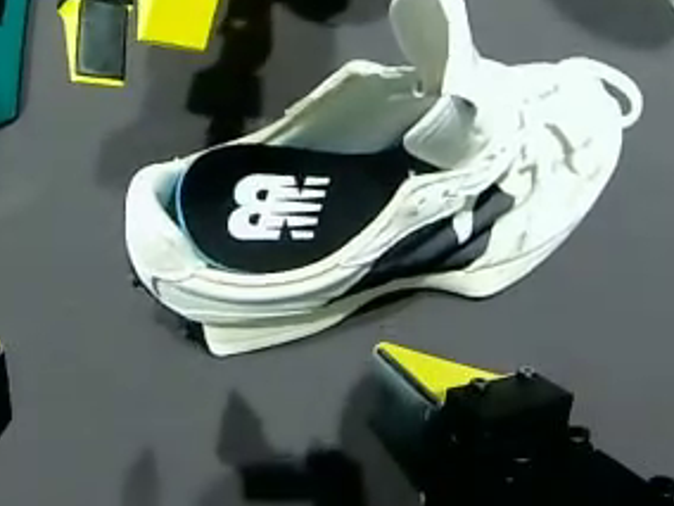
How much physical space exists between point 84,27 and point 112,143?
0.643 ft

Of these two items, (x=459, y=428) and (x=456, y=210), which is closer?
(x=459, y=428)

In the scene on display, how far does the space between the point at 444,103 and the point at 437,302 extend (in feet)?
0.51

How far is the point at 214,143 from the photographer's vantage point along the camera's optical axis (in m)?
0.33

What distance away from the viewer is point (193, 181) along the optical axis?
0.20m

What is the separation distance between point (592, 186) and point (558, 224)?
28mm

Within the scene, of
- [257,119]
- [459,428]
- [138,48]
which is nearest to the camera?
[459,428]

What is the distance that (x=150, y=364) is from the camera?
0.28m

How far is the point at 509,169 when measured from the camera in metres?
0.23

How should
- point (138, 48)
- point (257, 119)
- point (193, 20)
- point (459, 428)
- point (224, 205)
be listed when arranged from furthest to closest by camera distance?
point (138, 48)
point (257, 119)
point (224, 205)
point (193, 20)
point (459, 428)

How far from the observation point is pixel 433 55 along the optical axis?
0.19 meters

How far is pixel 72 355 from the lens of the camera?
28.0 centimetres

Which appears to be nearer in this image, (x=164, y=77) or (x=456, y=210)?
(x=456, y=210)

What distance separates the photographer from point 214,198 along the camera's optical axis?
0.20 m

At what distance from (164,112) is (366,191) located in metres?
0.18

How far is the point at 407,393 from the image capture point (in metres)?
0.10

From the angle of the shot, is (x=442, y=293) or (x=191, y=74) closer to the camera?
(x=442, y=293)

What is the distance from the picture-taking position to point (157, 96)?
0.35 meters

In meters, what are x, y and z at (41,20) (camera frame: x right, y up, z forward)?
(-0.281, 0.224, 0.388)

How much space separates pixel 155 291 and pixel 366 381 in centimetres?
12.7

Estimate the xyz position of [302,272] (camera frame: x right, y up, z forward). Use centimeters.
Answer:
(-1.4, -0.8, 20.4)

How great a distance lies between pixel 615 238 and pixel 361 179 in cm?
18.2

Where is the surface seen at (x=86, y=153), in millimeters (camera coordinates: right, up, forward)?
(-183, 71, 331)
